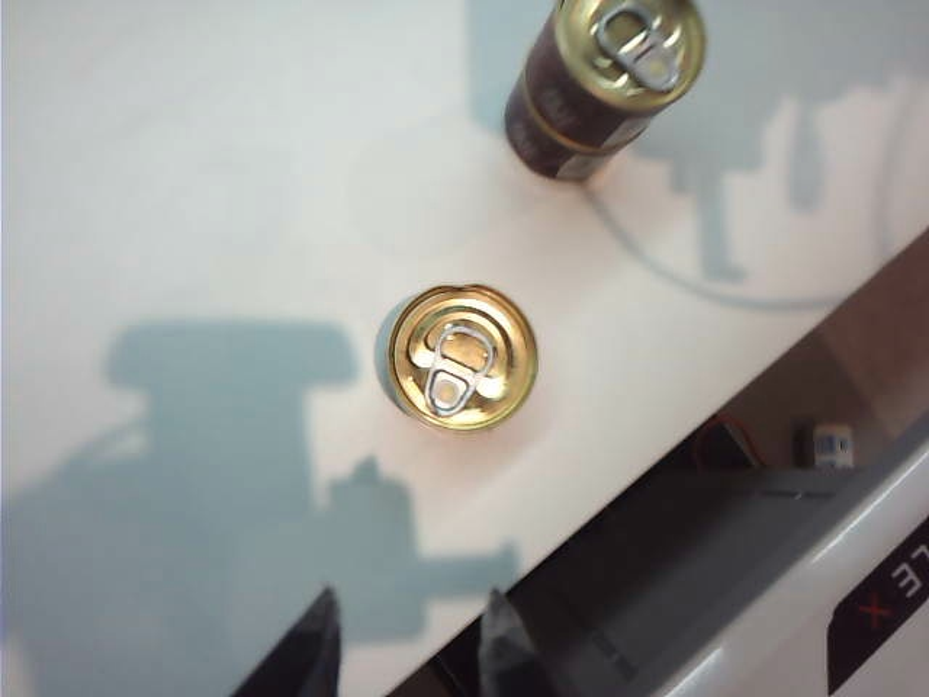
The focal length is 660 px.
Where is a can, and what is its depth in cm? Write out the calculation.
Pixel: (462, 356)
Edge pixels: (386, 357), (536, 357)
Apparent size = 536 - 386 = 150 px
Physical size ~ 5.3 cm
Depth = focal length * physical size / apparent size = 660 * 5.3 / 150 = 23.3 cm
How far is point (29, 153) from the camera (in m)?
0.247
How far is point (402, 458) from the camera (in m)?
0.260
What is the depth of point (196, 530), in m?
0.243
